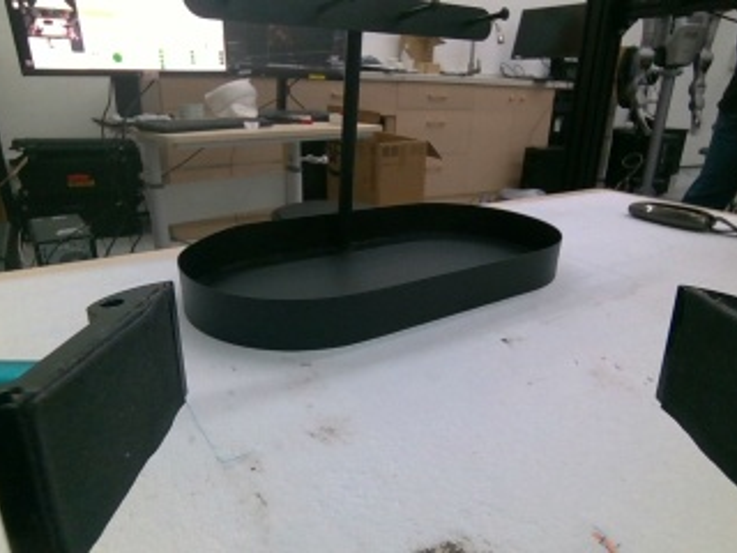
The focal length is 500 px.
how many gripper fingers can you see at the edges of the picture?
there are two gripper fingers.

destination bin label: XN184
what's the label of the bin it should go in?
XN184

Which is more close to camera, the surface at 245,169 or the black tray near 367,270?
The black tray near 367,270, it seems.

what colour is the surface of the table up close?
the table surface is white.

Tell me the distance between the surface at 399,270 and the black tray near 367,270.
Around 0.025 m, point to point.

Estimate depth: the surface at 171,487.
That's 0.181 m.

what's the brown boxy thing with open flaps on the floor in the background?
it's a cardboard box.

